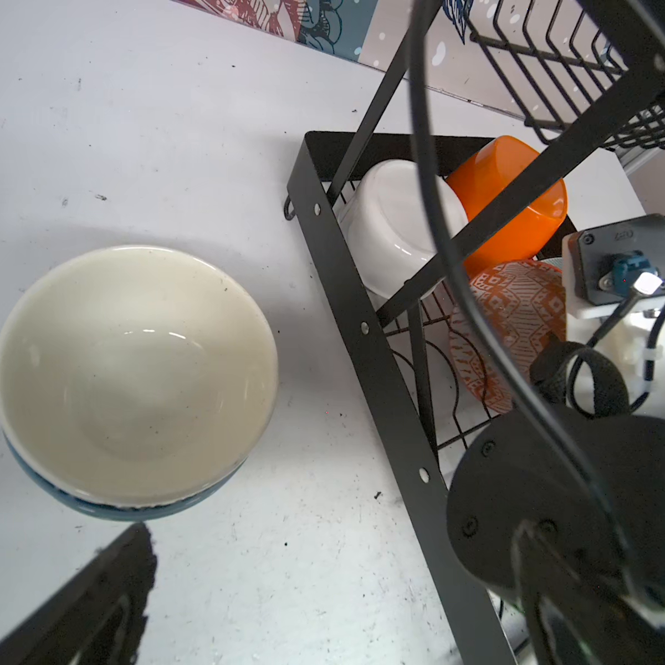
In this image, is the orange plastic bowl located at (x=501, y=160) less than 20 inches from the tips of the fingers? Answer: Yes
the white bowl located at (x=135, y=356) less than 5 inches from the end effector fingertips Answer: No
